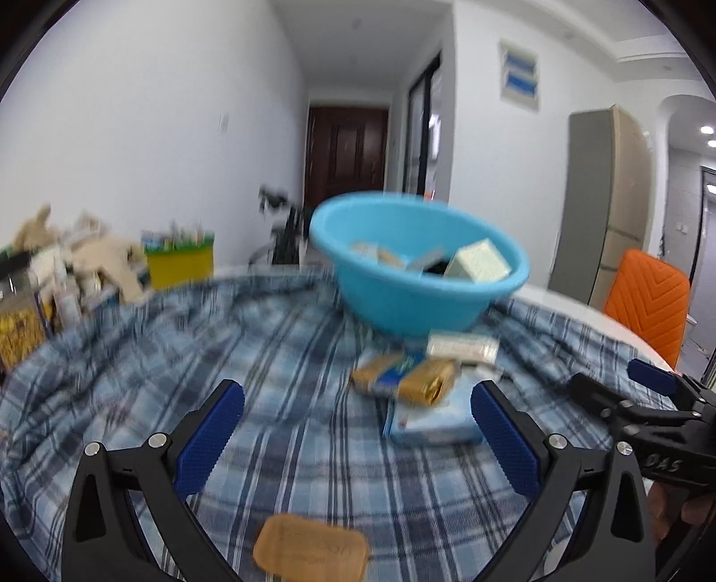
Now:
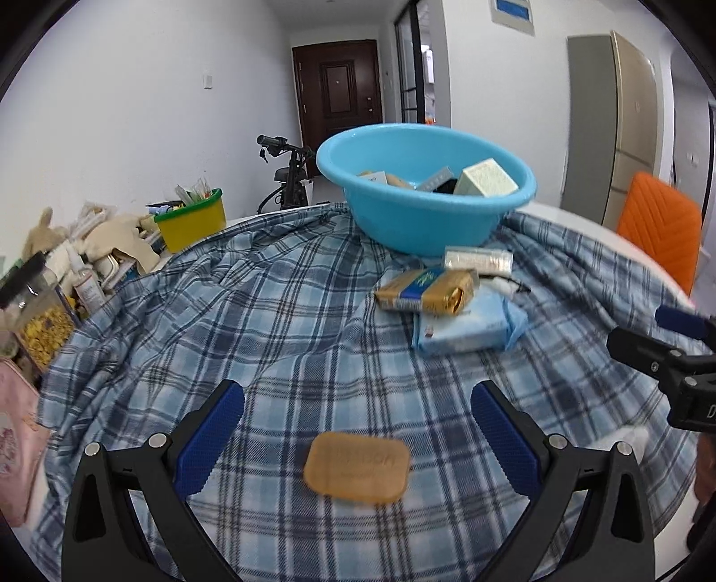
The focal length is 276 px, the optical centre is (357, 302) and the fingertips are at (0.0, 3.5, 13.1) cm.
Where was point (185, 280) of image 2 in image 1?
[161, 325]
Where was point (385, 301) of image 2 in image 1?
[361, 384]
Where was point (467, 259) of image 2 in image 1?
[451, 346]
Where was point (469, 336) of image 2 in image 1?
[444, 429]
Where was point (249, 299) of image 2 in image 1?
[221, 359]
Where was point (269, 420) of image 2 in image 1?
[223, 489]
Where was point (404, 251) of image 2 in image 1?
[386, 330]
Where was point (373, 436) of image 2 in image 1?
[332, 523]
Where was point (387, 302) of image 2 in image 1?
[362, 385]
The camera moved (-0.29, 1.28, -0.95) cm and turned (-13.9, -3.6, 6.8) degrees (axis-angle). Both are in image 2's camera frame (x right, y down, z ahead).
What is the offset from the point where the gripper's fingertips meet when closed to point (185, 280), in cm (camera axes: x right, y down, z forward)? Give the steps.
Match in image 1: (161, 325)
Lens distortion: too large to triangulate
Estimated depth: about 28.2 cm
Right of the camera: about -20.7 cm
Down from the camera: about -2.6 cm
From the fingertips = (right, down, depth) - fingertips = (-20.7, -2.6, 28.2) - (0.0, 3.5, 13.1) = (-20.7, -6.1, 15.1) cm
Is that point where the fingertips would close? no
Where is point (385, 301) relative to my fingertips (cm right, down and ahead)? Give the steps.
Match in image 1: (361, 384)
Lens distortion: too large to triangulate
Estimated depth: about 25.9 cm
Right of the camera = (x - centre x) * depth / focal length = (385 - 357) * 25.9 / 276 = 2.6 cm
Down from the camera = (y - centre y) * depth / focal length = (301 - 302) * 25.9 / 276 = -0.1 cm
From the fingertips = (right, down, depth) - fingertips = (2.6, -0.1, 25.9) - (0.0, 3.5, 13.1) = (2.6, -3.6, 12.8) cm
Is that point where the fingertips would close? no
